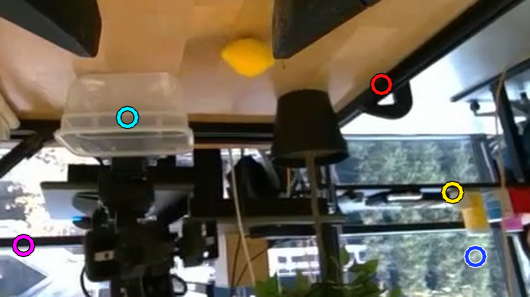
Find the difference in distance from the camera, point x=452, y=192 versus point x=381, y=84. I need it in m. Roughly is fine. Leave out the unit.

1.5

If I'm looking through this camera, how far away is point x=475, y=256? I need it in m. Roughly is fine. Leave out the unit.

3.3

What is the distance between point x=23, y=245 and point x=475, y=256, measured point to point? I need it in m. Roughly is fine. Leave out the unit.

3.1

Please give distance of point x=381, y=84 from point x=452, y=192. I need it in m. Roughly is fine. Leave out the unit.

1.7

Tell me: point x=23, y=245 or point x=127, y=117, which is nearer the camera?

point x=127, y=117

